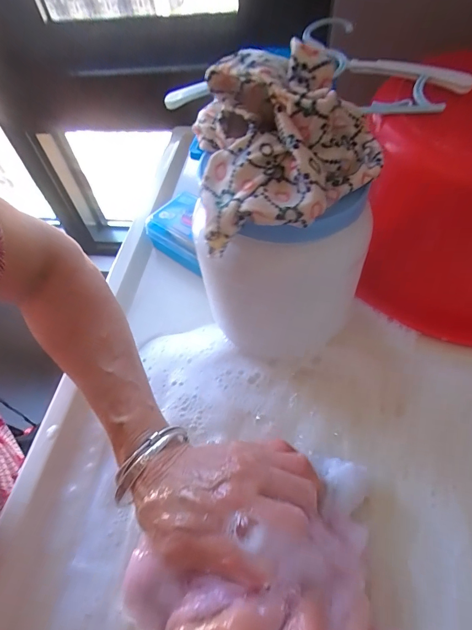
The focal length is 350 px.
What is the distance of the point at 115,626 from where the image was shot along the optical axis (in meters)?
0.247

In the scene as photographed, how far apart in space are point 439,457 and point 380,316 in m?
0.133

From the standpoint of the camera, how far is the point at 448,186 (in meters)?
0.296

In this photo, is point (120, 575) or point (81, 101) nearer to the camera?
point (120, 575)

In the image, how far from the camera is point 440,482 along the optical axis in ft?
0.924

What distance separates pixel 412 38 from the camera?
415 mm

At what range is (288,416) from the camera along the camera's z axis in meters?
0.318

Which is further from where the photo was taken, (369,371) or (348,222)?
(369,371)

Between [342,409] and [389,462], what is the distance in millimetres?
55

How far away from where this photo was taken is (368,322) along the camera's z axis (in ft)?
1.162

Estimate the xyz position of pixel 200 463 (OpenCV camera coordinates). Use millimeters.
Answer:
(-24, 100, 239)

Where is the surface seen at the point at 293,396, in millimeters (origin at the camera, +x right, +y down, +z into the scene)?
(52, 75, 326)

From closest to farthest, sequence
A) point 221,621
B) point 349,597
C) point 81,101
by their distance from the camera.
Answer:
point 221,621
point 349,597
point 81,101

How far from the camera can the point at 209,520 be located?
20.7cm

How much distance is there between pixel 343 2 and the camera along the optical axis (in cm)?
34.4

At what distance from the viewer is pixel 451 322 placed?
356 millimetres

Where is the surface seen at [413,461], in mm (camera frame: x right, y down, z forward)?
(145, 119, 289)

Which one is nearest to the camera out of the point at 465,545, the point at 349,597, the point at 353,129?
the point at 349,597

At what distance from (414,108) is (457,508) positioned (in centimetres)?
33.6

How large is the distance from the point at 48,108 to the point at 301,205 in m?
0.698

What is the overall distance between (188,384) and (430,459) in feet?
0.711

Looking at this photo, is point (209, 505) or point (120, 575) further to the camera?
point (120, 575)

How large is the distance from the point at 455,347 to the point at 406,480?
13.4 cm
